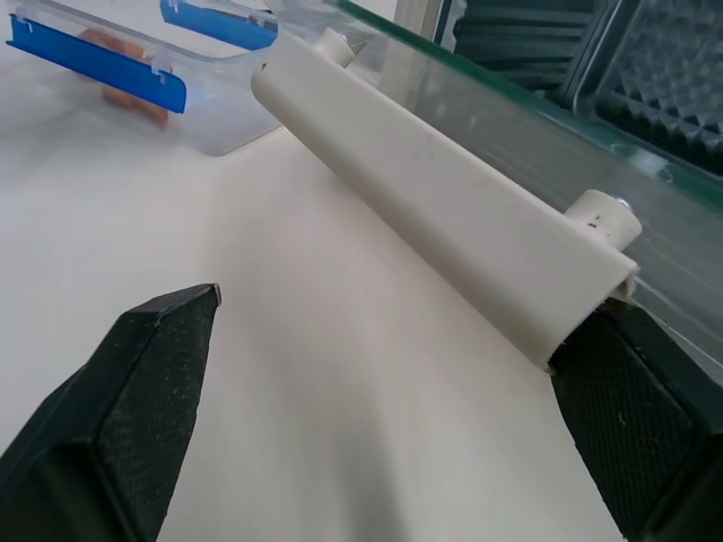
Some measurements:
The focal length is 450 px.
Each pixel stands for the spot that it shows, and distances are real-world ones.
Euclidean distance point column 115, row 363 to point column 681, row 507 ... 3.2 inches
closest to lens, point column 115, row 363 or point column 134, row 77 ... Point column 115, row 363
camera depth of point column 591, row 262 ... 3.0 inches
